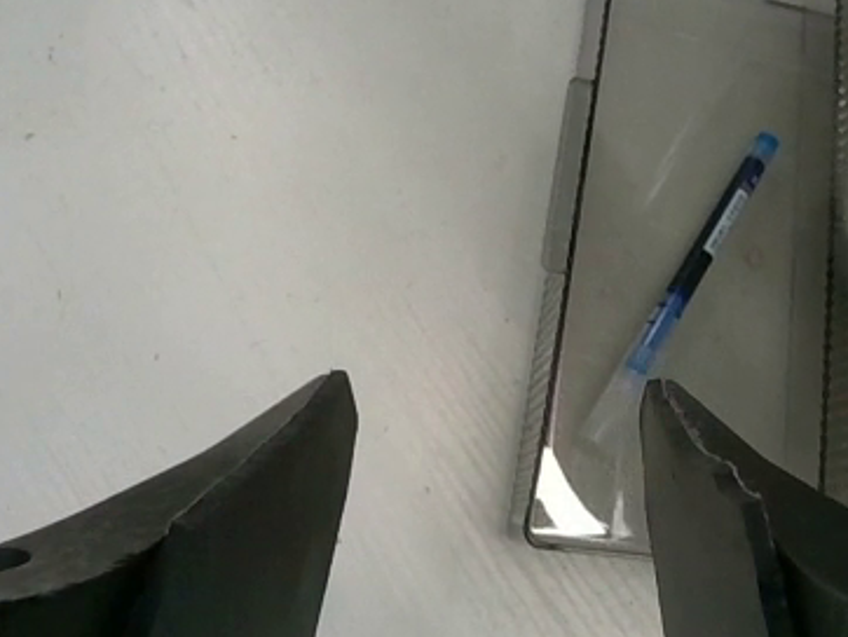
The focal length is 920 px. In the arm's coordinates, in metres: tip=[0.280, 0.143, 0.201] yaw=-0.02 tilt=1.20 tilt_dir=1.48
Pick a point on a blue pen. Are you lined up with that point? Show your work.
Blue pen: at (610, 415)
Going straight down, the gripper lands at: (427, 499)
Error right in the image: about 0.065 m
Error up in the image: about 0.032 m
Image right, in the arm's axes = (cos(yaw), sin(yaw)) = (cos(-0.02), sin(-0.02)) = (1.000, -0.020)
Image up, in the arm's axes = (-sin(yaw), cos(yaw)) = (0.020, 1.000)
Move = error right * image right + error up * image up = 0.065 * (1.000, -0.020) + 0.032 * (0.020, 1.000) = (0.066, 0.031) m
Target = tip + move = (0.280, 0.143) + (0.066, 0.031) = (0.346, 0.174) m
Length of the move = sqrt(0.066^2 + 0.031^2) = 0.073 m
Lined up (within 0.02 m)? 0.073 >= 0.02, so no
